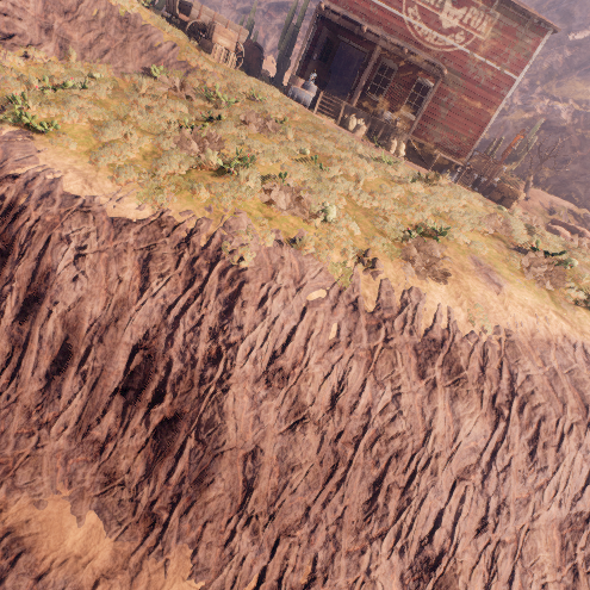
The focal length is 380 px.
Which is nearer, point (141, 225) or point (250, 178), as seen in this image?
point (141, 225)

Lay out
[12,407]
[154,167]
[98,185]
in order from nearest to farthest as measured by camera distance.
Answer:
[12,407] → [98,185] → [154,167]

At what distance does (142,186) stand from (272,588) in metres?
8.51

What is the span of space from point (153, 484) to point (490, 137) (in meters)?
39.8

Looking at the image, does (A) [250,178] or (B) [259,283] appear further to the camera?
(A) [250,178]

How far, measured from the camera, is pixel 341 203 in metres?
10.7

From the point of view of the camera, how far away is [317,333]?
7.64 m

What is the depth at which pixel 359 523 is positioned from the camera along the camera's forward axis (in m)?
7.02

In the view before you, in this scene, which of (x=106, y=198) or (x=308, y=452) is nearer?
(x=308, y=452)

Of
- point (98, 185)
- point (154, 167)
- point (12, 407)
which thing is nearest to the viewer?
point (12, 407)

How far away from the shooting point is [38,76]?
35.6 feet

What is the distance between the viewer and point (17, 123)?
880cm

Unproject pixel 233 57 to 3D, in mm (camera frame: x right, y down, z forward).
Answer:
(-2688, -9844, 16816)

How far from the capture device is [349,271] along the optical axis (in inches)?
332

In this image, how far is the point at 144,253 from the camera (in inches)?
292

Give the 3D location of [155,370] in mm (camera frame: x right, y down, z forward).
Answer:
(-2696, 1463, 7031)

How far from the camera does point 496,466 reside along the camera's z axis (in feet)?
25.0

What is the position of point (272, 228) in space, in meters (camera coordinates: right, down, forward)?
(-0.54, -1.44, 8.64)

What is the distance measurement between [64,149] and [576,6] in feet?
186

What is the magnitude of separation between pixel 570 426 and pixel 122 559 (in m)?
9.22

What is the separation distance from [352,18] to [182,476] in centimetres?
1886

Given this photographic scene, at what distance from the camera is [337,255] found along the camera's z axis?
28.8 ft

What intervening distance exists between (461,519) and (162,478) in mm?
5846
